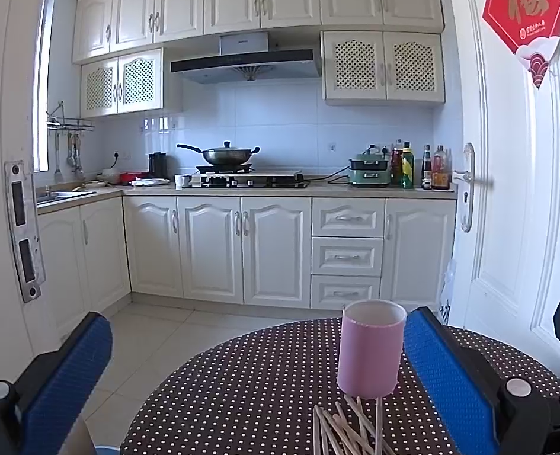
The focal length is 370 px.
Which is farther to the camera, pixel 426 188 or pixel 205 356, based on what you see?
pixel 426 188

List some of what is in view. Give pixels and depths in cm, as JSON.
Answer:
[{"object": "brown dotted cloth", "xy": [233, 443], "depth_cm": 34.0}, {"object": "pink cup", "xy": [370, 349], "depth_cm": 40.1}, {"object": "stove", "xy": [252, 181], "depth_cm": 219.3}]

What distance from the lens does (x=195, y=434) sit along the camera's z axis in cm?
35.0

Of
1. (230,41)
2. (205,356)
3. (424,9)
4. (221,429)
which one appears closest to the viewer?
(221,429)

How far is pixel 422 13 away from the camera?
1.790 metres

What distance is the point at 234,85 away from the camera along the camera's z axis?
243.4 cm

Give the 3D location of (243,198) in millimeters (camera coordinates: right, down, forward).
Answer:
(-202, -165, 2049)

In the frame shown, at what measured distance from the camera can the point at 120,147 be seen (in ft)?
8.866

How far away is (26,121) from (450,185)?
2064 millimetres

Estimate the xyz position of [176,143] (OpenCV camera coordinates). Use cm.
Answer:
(-75.9, -61.8, 259.4)

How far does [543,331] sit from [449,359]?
0.703 metres

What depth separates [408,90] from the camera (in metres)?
2.006

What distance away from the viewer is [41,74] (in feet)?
6.509

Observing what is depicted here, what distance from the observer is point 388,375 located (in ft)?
1.352

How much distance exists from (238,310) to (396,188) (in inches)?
46.64

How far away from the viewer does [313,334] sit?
592mm

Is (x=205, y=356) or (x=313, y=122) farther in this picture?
(x=313, y=122)

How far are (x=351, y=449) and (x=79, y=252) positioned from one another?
1.877 metres
